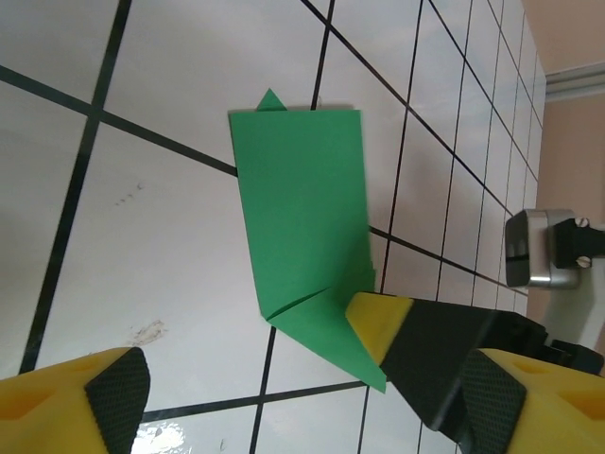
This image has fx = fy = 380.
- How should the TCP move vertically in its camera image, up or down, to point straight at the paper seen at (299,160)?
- Up
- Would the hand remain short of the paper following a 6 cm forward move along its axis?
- Yes
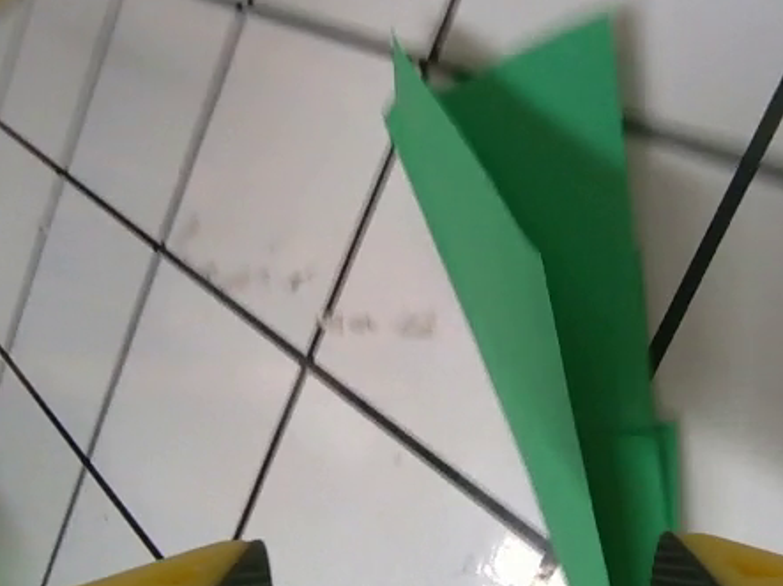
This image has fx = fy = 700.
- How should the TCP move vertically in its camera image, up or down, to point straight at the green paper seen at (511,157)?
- Up
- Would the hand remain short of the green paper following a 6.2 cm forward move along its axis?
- Yes
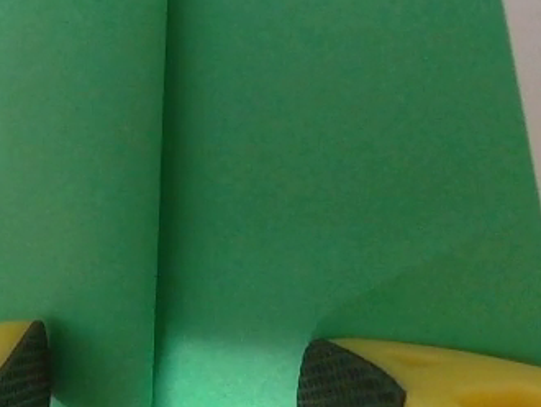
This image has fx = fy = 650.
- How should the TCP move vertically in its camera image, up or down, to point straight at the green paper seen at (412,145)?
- Up
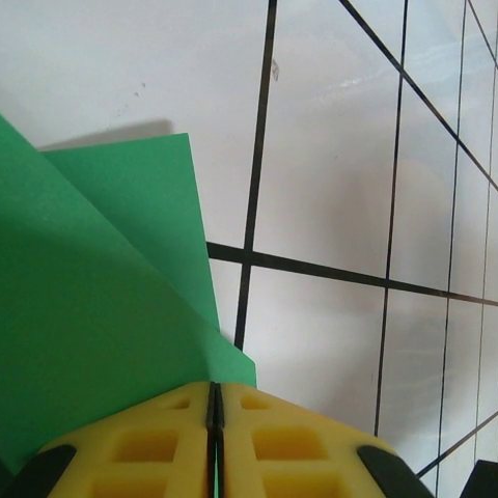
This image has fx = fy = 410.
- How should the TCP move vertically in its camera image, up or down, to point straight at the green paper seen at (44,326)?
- Up
